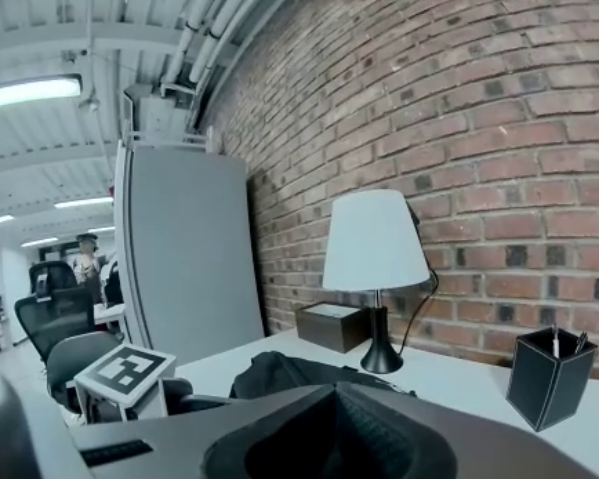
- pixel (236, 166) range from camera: 0.993 meters
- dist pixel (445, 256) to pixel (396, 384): 0.291 meters
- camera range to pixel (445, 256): 0.385 meters
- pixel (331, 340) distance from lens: 0.495 meters
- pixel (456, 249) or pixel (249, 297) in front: pixel (456, 249)
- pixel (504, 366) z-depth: 0.251 meters
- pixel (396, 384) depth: 0.302 meters
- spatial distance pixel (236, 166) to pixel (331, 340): 0.872 meters
